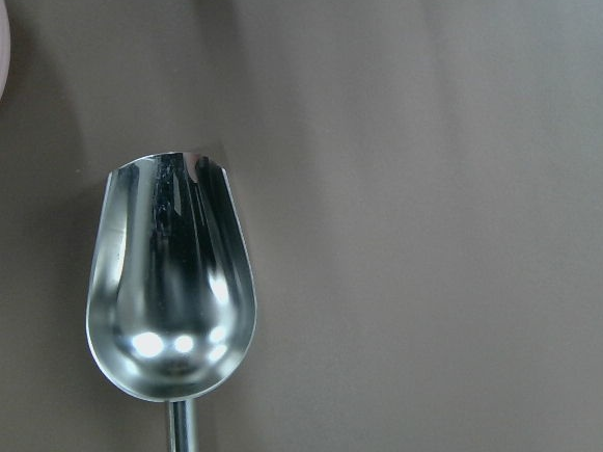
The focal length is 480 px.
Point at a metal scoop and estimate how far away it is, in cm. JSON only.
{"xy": [171, 276], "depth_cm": 27.8}
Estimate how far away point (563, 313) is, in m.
0.346
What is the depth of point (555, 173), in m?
0.339
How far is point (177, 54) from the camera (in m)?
0.303
